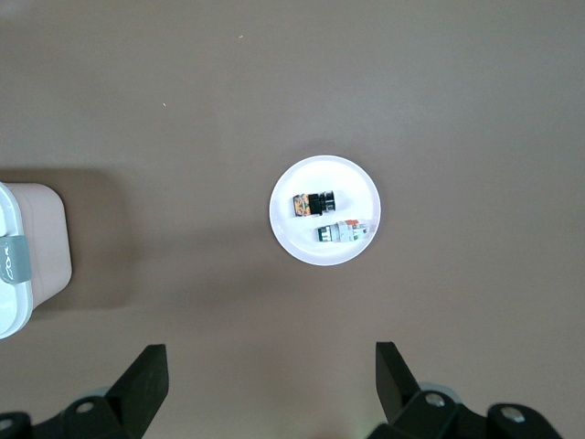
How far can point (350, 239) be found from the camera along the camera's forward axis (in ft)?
1.89

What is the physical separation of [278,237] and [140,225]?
0.805 feet

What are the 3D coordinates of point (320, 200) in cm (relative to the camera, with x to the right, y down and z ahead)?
(4.3, -3.4, 59.4)

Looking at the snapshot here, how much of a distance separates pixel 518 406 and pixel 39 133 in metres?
0.74

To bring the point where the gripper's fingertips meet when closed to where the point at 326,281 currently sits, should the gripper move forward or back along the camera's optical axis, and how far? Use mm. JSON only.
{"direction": "forward", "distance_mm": 461}

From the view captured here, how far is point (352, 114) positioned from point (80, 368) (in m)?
0.68

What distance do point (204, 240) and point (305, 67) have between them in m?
0.34

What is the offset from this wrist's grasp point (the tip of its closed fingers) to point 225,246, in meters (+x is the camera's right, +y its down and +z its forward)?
(-0.110, -0.015, 0.457)

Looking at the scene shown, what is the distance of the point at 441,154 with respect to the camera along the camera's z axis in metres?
0.59

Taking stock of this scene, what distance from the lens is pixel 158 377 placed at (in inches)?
5.58

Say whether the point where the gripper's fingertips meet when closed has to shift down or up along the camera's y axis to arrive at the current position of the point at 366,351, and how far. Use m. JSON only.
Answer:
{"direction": "down", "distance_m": 0.178}

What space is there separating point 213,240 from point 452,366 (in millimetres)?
490

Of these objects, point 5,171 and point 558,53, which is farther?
point 5,171

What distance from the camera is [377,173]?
23.40 inches

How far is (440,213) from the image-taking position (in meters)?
0.60

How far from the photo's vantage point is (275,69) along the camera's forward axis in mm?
574

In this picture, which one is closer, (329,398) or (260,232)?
(260,232)

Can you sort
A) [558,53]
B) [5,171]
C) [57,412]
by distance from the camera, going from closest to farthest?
1. [558,53]
2. [5,171]
3. [57,412]

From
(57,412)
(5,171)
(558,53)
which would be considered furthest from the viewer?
(57,412)

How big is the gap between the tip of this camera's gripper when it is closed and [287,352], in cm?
51.6

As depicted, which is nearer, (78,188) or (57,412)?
(78,188)

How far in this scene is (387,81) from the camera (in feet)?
1.88

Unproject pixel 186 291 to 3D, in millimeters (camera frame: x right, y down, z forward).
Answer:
(-195, 127, 635)

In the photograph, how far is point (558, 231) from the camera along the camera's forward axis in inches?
23.57

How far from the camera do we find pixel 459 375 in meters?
0.64

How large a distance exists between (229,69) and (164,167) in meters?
0.20

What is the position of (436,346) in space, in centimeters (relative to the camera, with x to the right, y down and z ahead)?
(25.7, 22.7, 63.6)
